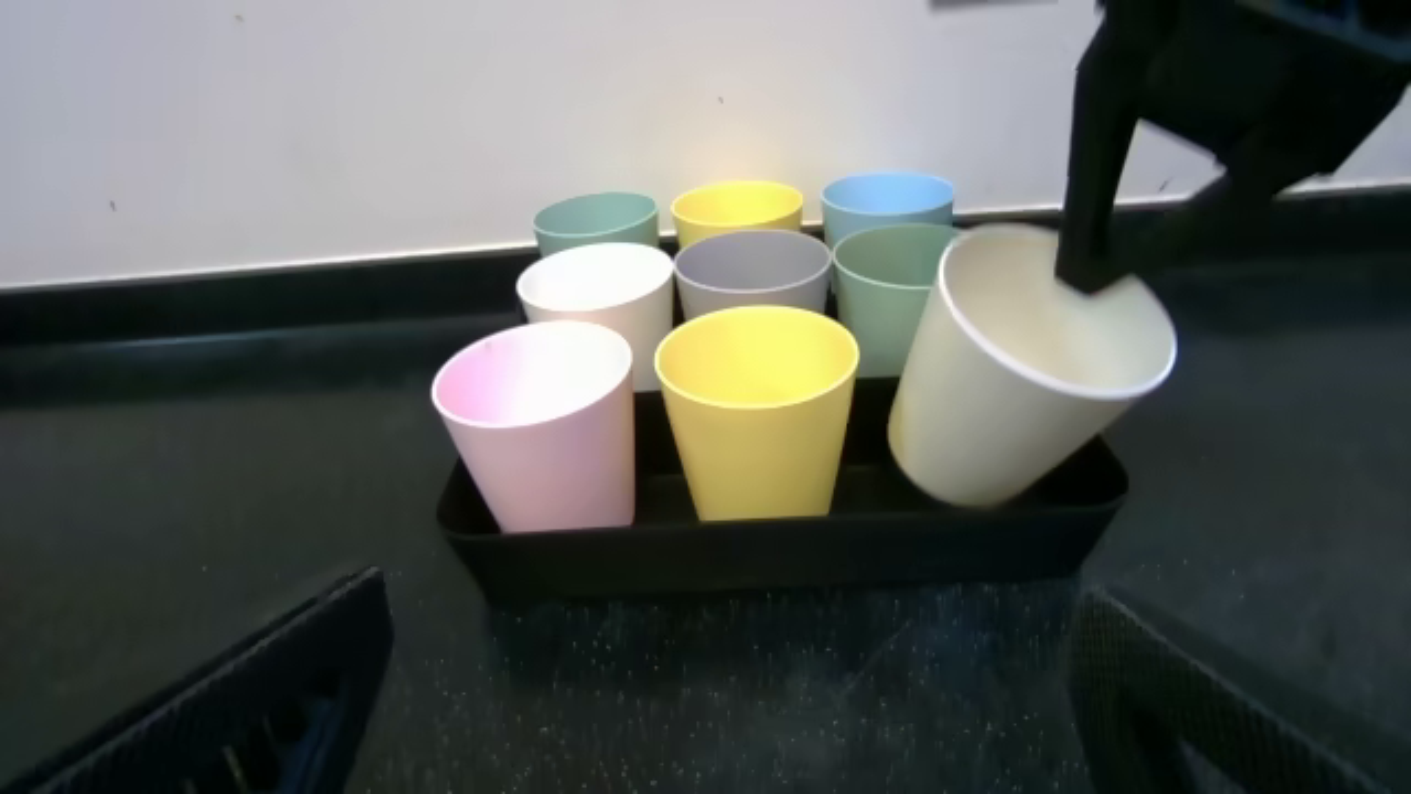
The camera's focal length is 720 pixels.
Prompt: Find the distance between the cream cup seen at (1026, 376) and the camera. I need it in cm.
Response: 21.9 cm

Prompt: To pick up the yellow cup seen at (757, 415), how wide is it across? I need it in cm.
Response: 6.6 cm

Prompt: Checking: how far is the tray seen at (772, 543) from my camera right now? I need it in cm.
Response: 26.7 cm

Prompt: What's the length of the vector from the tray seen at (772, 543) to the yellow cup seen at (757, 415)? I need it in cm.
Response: 5.3 cm

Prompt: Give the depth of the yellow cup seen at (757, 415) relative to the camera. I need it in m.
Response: 0.246 m

